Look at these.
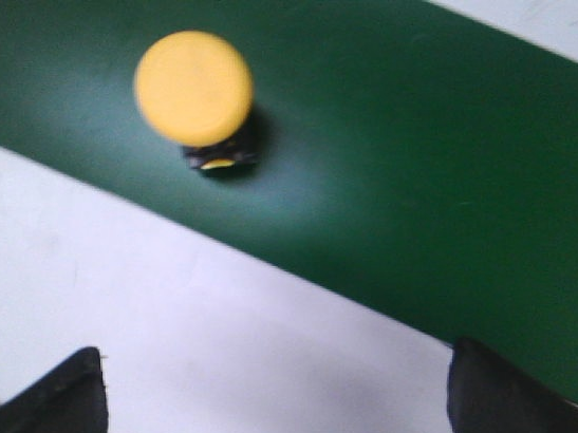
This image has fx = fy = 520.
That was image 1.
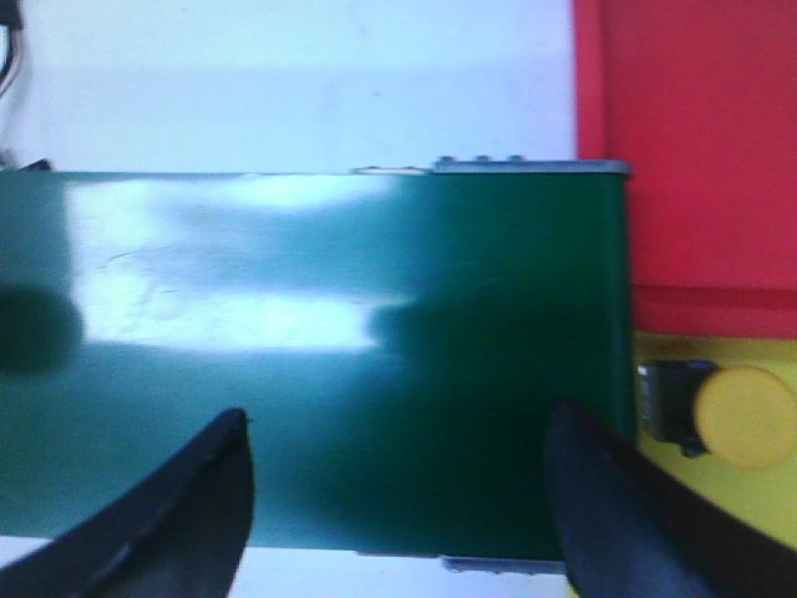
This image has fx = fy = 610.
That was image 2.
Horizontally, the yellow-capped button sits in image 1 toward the left.
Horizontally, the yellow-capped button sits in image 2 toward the right.
